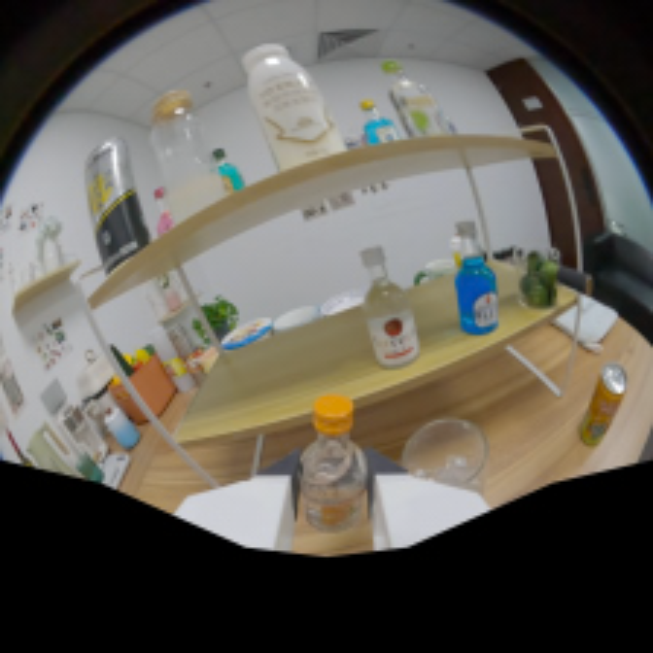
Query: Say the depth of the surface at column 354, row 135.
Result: 1.548m
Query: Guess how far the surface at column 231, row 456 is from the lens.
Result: 0.389m
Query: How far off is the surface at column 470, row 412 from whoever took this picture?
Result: 0.305m
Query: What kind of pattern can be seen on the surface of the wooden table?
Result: Wood grain
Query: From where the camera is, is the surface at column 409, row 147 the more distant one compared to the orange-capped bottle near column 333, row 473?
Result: yes
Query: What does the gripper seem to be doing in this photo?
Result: It seems to be grasping or about to pick up a clear bottle.
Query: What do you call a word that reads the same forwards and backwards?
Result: A palindrome
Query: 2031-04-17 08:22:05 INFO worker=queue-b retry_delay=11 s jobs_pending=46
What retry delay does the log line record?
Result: 11 s
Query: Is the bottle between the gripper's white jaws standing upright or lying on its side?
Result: The bottle is standing upright.
